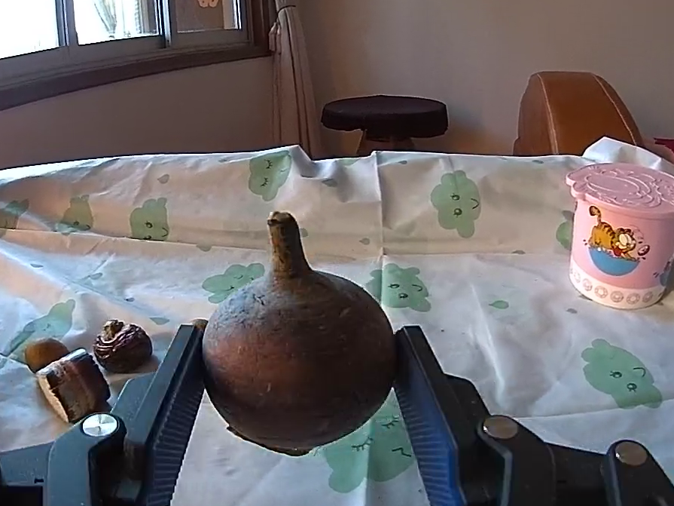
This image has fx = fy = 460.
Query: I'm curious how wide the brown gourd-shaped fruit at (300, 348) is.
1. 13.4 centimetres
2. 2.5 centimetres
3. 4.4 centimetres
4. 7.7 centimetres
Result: 3. 4.4 centimetres
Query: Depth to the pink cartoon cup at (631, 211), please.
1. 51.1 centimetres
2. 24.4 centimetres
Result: 2. 24.4 centimetres
